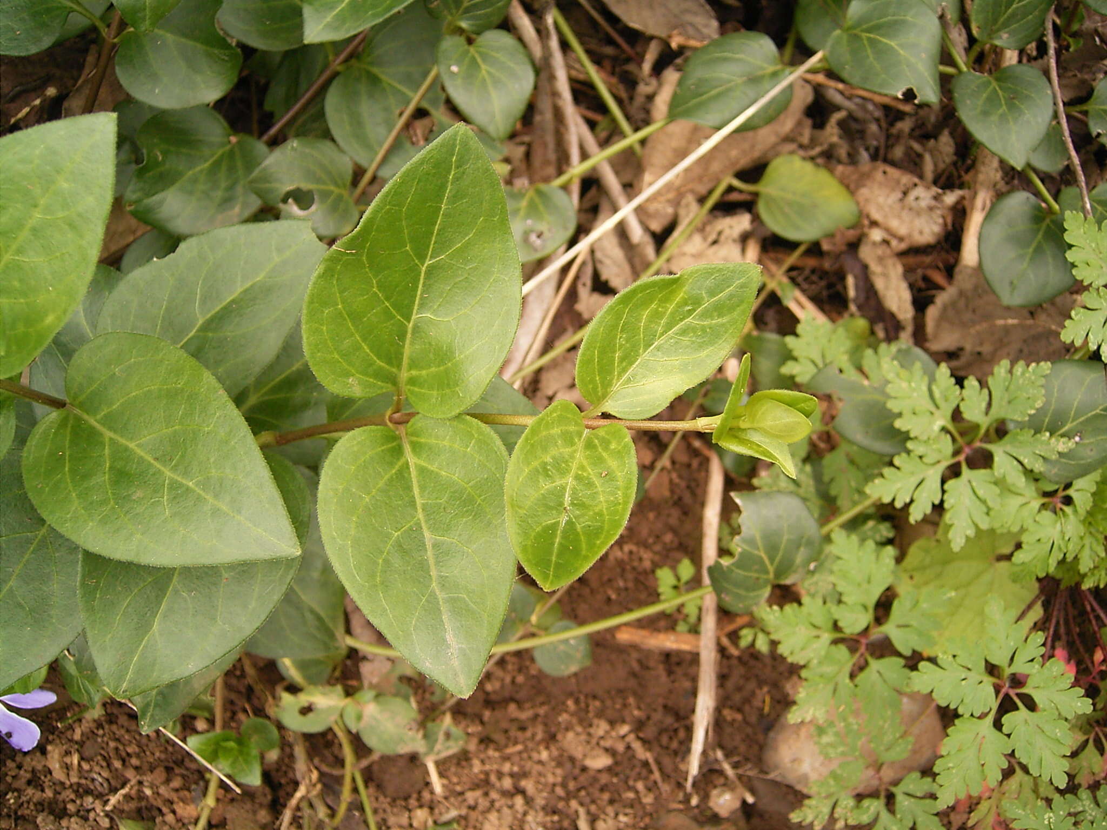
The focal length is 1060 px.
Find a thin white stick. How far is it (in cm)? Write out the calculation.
Pixel: (671, 174)
Endpoints: (522, 293), (821, 52)
Size in the image = sqrt((821 - 522)**2 + (293 - 52)**2) = 384 px
Actual size ~ 10.9 cm
Depth = focal length * actual size / size in the image = 1060 * 10.9 / 384 = 30.1 cm
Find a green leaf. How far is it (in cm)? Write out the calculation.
Pixel: (421, 287)
Endpoints: (377, 393), (478, 143)
Size in the image = sqrt((478 - 377)**2 + (393 - 143)**2) = 270 px
Actual size ~ 5.1 cm
Depth = focal length * actual size / size in the image = 1060 * 5.1 / 270 = 20.0 cm
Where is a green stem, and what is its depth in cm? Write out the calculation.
Pixel: (594, 77)
Endpoints: (554, 7), (641, 154)
Size in the image = sqrt((641 - 554)**2 + (154 - 7)**2) = 171 px
Actual size ~ 5.4 cm
Depth = focal length * actual size / size in the image = 1060 * 5.4 / 171 = 33.5 cm
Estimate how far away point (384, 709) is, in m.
0.302
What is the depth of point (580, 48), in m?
0.333
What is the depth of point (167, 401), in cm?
19.7
